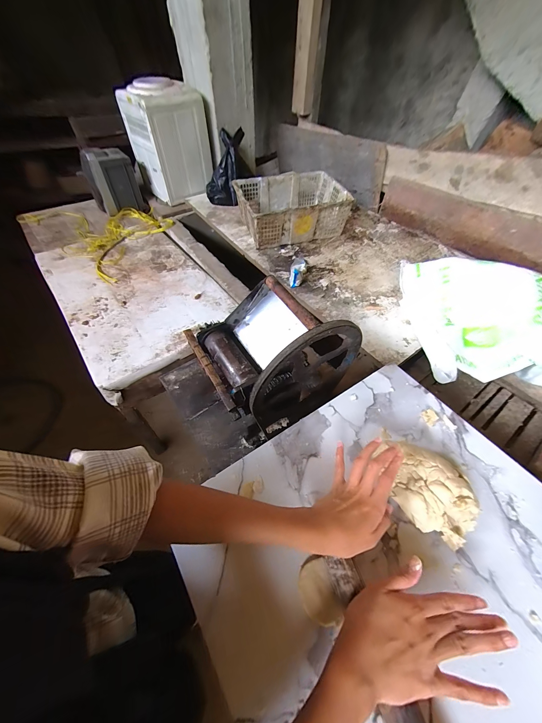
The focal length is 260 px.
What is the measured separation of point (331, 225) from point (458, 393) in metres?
0.876

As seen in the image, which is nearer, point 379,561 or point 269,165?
point 379,561

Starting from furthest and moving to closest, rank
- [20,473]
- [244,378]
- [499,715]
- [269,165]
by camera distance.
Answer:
[269,165]
[244,378]
[499,715]
[20,473]

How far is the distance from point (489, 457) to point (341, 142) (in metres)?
1.645

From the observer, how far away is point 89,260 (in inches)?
45.23

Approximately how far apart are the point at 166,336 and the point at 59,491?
2.462 feet

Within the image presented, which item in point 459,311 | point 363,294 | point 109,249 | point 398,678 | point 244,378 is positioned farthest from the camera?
point 109,249

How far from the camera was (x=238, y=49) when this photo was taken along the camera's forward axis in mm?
1194

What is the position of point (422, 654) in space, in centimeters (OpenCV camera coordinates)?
(14.3, 27.6, 24.7)

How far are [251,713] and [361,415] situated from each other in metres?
0.377

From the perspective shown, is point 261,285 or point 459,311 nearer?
point 261,285

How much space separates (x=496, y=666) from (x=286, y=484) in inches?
11.31

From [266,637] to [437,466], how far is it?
0.297m

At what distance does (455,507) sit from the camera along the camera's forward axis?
33.4cm

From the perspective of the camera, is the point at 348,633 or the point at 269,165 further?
the point at 269,165

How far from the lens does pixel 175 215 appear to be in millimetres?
1419

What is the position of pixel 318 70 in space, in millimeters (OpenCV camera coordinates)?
(252, -1549, 1396)

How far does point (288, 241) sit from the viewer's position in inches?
47.09

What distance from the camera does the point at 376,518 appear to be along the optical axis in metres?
0.310

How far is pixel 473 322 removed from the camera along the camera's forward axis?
2.574 ft

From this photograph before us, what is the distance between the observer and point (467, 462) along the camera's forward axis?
0.417 m

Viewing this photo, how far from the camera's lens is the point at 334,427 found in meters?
0.456

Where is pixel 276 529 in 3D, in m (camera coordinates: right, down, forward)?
(0.006, 0.186, 0.291)
